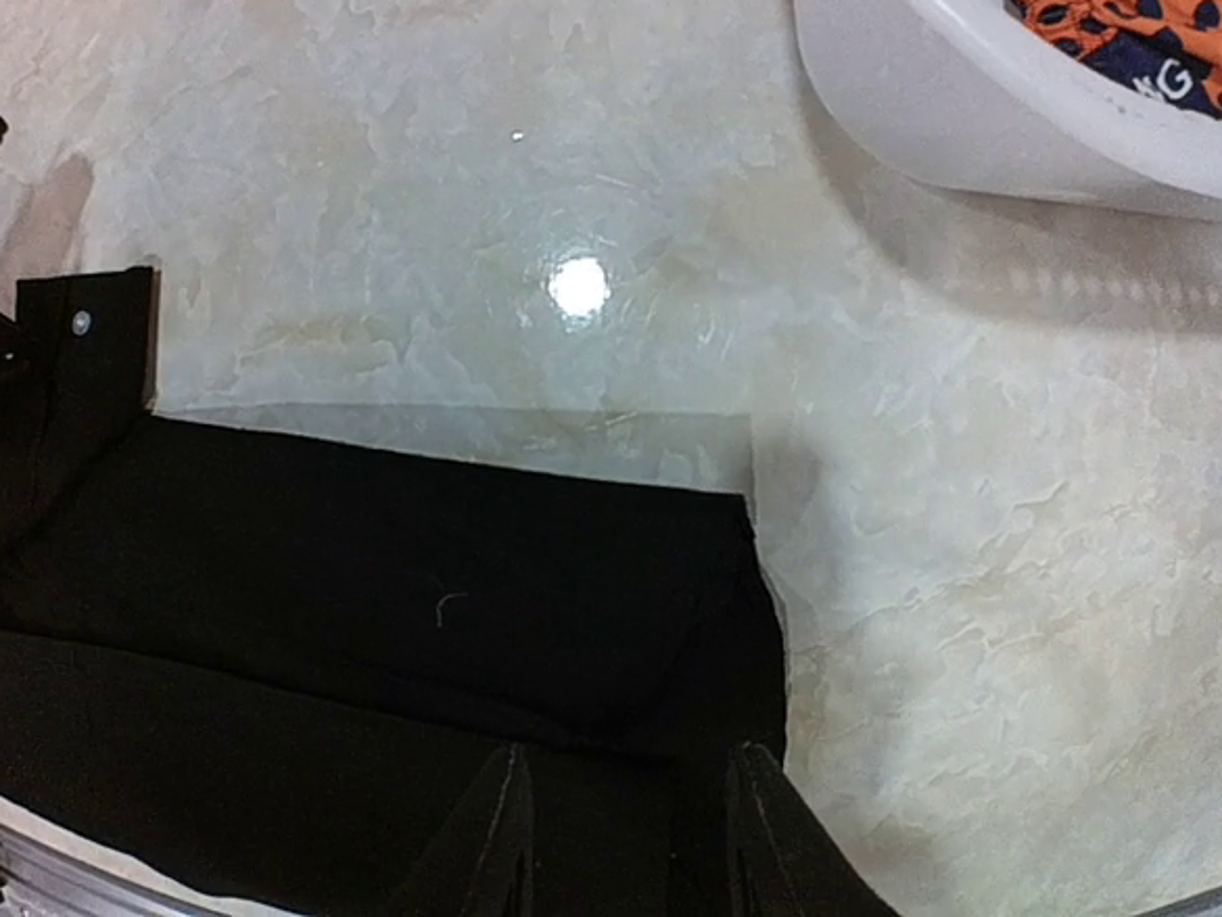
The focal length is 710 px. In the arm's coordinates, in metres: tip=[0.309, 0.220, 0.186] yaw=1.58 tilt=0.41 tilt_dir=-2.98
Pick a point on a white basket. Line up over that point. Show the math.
White basket: at (938, 82)
Spot straight below the gripper: (654, 550)
Error right in the image ≈ 0.083 m
Error up in the image ≈ 0.138 m
Image right, in the arm's axes = (cos(yaw), sin(yaw)) = (cos(1.58), sin(1.58)) = (-0.009, 1.000)
Image up, in the arm's axes = (-sin(yaw), cos(yaw)) = (-1.000, -0.009)
Move = error right × image right + error up × image up = 0.083 × (-0.009, 1.000) + 0.138 × (-1.000, -0.009) = (-0.139, 0.082) m
New position = tip + move = (0.309, 0.220) + (-0.139, 0.082) = (0.170, 0.302) m
Length of the move = √((-0.139)² + 0.082²) = 0.161 m
Lined up before moving (within 0.02 m)? 0.161 ≥ 0.02, so no
